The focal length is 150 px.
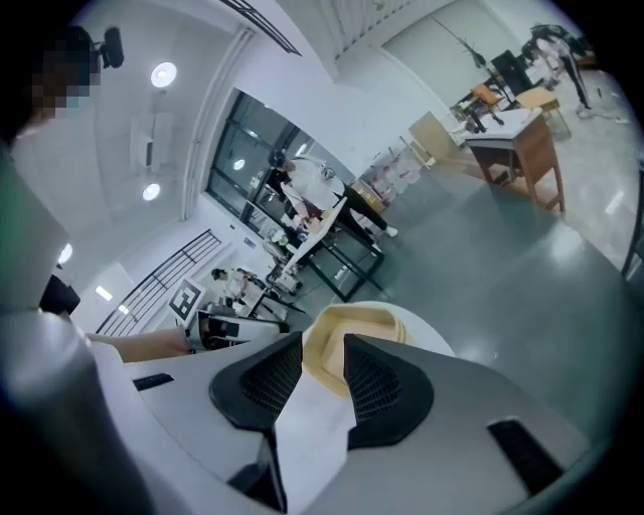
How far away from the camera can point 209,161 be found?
11.123 feet

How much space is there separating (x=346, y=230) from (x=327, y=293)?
3.524 feet

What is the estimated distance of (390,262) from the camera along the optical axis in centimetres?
139.2

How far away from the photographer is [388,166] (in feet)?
7.06

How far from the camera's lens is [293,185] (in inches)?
53.80

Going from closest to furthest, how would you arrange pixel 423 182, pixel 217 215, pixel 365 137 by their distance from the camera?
1. pixel 423 182
2. pixel 365 137
3. pixel 217 215

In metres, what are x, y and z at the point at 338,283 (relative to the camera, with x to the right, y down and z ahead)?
(0.209, 0.287, 2.004)

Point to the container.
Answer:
(357,327)

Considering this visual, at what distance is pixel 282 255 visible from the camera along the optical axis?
4381 mm

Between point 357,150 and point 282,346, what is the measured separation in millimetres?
3297

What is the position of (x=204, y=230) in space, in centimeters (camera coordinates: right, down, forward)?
(-431.1, -112.9, 468.9)

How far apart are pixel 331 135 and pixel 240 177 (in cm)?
289.4

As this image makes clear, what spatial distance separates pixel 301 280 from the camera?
12.551ft

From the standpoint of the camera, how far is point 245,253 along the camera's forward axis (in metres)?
5.08

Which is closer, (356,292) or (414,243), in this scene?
(414,243)

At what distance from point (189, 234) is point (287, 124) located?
4670 millimetres

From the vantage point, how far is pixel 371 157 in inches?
96.99

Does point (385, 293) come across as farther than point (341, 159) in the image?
No
